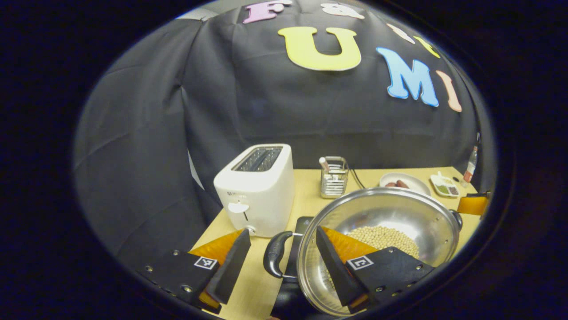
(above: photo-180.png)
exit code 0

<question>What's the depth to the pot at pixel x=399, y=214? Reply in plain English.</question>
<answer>The camera is 18.8 centimetres from the pot at pixel x=399, y=214.</answer>
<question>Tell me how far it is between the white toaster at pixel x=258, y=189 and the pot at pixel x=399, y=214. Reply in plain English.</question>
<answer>It comes to 27.0 centimetres.</answer>
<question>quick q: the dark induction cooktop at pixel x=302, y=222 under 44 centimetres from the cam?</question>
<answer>yes</answer>
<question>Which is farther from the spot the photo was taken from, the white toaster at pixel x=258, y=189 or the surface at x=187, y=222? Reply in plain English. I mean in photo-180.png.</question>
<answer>It would be the surface at x=187, y=222.</answer>
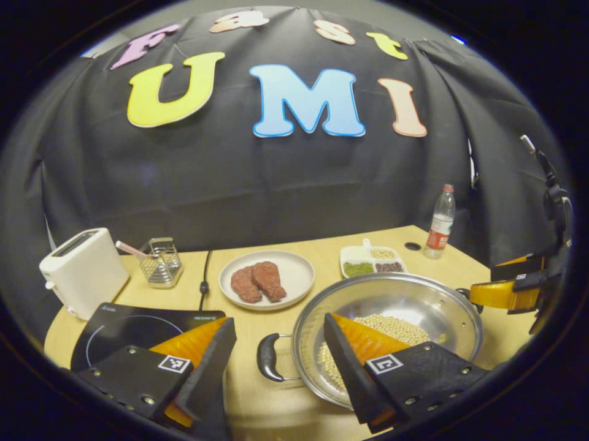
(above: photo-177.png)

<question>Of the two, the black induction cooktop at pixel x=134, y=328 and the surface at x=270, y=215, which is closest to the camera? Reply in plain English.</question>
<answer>The black induction cooktop at pixel x=134, y=328 sits closer.</answer>
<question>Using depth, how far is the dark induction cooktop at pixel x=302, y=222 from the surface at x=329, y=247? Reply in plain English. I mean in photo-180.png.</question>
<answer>About 18.5 centimetres apart.</answer>
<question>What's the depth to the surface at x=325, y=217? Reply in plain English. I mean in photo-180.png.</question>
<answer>Depth: 18.2 centimetres.</answer>
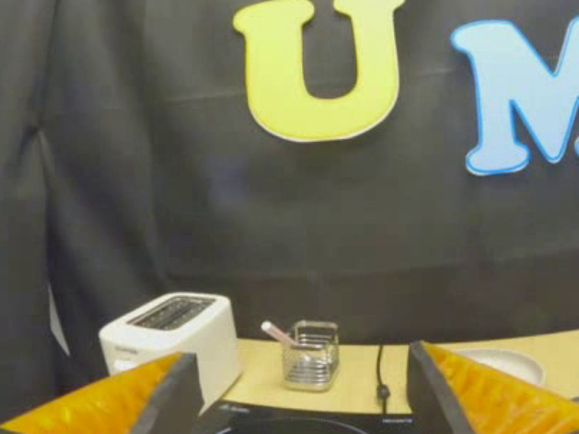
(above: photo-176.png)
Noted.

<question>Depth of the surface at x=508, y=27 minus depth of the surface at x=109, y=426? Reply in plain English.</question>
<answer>Something like 64.4 centimetres.</answer>
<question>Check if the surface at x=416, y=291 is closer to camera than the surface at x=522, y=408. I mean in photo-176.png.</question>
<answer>no</answer>
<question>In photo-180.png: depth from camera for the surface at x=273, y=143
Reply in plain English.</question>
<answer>Maybe 57.7 centimetres.</answer>
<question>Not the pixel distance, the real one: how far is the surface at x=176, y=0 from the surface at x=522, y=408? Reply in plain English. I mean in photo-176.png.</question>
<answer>About 107.6 centimetres apart.</answer>
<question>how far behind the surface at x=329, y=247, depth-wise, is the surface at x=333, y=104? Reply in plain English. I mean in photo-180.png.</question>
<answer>Close to 38.5 centimetres.</answer>
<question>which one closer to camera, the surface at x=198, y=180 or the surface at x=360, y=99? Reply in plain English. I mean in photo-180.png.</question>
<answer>Should be the surface at x=360, y=99.</answer>
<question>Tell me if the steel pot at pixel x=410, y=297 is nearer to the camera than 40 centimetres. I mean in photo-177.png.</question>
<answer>yes</answer>
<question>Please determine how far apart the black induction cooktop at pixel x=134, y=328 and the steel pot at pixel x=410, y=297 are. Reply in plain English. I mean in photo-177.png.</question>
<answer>About 48.3 centimetres.</answer>
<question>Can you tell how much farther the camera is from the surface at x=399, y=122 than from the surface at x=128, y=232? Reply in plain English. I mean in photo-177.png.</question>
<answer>Close to 11.3 centimetres.</answer>
